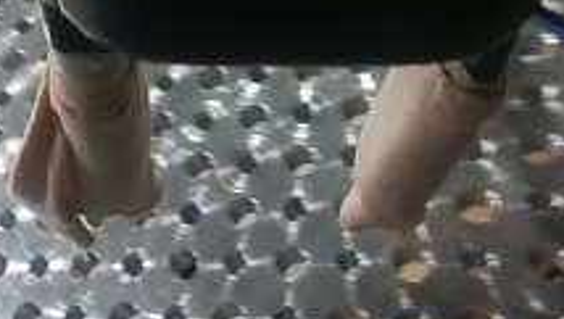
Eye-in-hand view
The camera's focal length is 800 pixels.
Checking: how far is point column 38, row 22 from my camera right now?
About 0.258 metres.
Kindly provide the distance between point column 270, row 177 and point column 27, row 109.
About 0.085 metres.
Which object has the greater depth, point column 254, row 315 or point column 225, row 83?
Point column 225, row 83.
